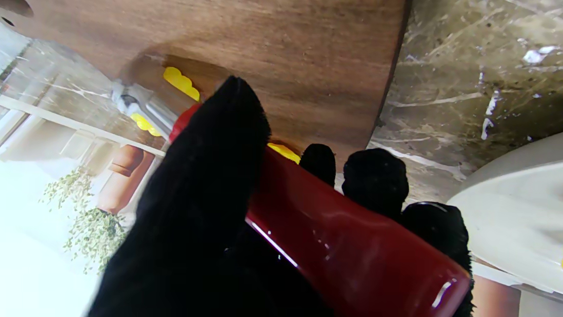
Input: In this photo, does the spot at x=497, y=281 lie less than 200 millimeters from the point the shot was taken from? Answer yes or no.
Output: no
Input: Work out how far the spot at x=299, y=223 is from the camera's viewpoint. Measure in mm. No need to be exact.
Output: about 86 millimeters
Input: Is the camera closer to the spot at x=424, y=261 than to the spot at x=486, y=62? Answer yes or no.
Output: yes
